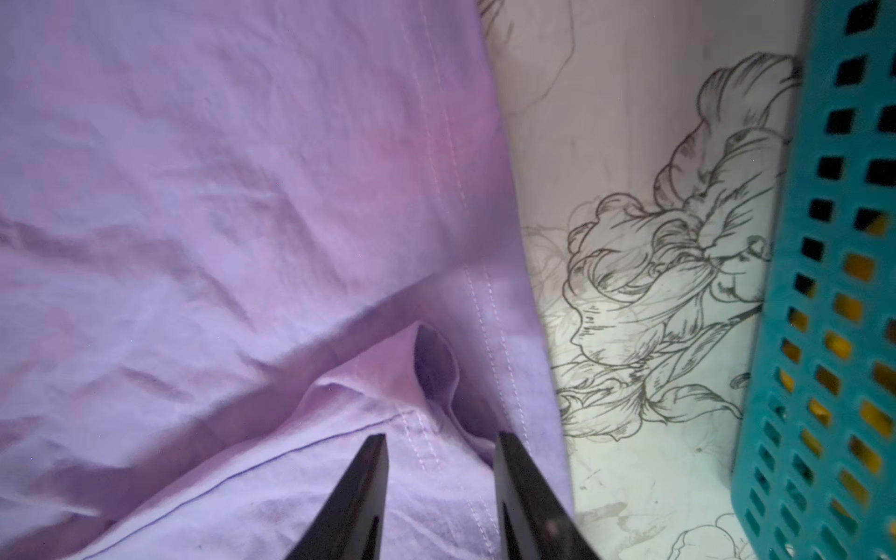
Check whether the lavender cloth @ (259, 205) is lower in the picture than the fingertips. no
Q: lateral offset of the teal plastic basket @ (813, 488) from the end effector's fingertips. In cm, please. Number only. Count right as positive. 11.4
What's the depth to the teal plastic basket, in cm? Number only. 9.6
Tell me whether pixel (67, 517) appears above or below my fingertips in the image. below
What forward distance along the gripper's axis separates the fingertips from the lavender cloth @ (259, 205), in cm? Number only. 4.1
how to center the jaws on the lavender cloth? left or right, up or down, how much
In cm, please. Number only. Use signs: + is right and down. [-6.2, -6.0]
